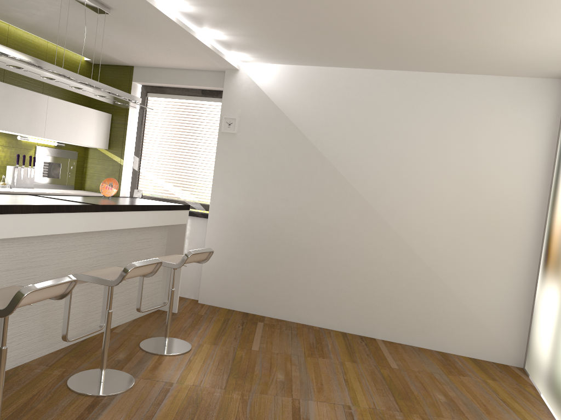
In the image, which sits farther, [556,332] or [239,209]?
[239,209]

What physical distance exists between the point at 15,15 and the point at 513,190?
4867mm

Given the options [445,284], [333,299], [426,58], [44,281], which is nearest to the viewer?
[44,281]

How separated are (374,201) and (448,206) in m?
0.72

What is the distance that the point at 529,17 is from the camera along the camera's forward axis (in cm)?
322

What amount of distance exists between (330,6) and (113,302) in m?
3.03

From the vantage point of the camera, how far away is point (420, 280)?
4885 mm

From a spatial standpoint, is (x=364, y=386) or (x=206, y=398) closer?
(x=206, y=398)

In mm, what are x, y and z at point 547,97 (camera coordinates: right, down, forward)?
(2500, -1056, 4558)

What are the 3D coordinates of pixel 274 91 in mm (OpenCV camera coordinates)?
(-63, -1290, 5285)

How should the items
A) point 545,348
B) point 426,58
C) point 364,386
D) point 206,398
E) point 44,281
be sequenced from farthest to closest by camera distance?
point 426,58, point 545,348, point 364,386, point 206,398, point 44,281

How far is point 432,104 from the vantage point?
4840mm

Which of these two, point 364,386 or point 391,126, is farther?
point 391,126

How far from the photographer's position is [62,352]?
3.64 metres

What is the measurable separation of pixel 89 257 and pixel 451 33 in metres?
3.32

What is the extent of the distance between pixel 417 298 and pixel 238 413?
2.52 meters

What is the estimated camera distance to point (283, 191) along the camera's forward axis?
527 centimetres

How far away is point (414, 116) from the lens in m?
4.89

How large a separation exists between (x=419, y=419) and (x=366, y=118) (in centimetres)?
295

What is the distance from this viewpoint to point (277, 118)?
528 centimetres

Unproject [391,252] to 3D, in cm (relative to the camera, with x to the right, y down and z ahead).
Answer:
(113, 44, 496)

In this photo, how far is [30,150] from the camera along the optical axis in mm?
5234

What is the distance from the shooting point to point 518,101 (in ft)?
15.2
